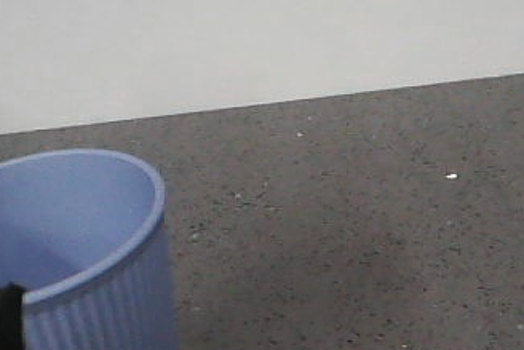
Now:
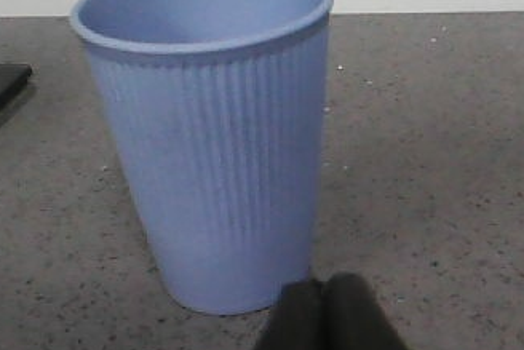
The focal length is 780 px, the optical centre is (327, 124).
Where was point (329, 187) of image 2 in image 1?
[200, 338]
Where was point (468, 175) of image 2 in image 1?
[339, 302]
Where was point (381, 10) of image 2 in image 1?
[247, 102]
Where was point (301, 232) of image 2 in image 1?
out of view
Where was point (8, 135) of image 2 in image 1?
out of view
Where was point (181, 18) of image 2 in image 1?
[14, 212]
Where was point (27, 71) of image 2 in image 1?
out of view
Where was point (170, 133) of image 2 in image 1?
out of view
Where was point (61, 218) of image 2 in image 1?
out of view
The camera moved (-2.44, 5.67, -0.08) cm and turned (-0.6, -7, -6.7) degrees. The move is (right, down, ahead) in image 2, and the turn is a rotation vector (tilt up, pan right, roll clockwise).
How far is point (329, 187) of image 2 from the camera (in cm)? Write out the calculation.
Match in image 1: (200, 338)
Lens distortion: small
Without the rotation = (200, 338) rotated by (0.6, 7, 6.7) degrees = (273, 316)
Disparity in y = 316 - 187 = 129 px
Pixels from centre = 316 - 124 = 192 px
Depth = (focal length * move down - pixels from centre * move ahead) / disparity = (780 * 5.67 - 192 * (-0.08)) / 129 = (4422.6 - (-15.36)) / 129 = 4437.96 / 129 = 34.4 cm
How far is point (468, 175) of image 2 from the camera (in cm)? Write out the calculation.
Match in image 1: (339, 302)
Lens distortion: small
Without the rotation = (339, 302) rotated by (0.6, 7, 6.7) degrees = (414, 301)
Disparity in y = 301 - 175 = 126 px
Pixels from centre = 301 - 124 = 177 px
Depth = (focal length * move down - pixels from centre * move ahead) / disparity = (780 * 5.67 - 177 * (-0.08)) / 126 = (4422.6 - (-14.16)) / 126 = 4436.76 / 126 = 35.2 cm
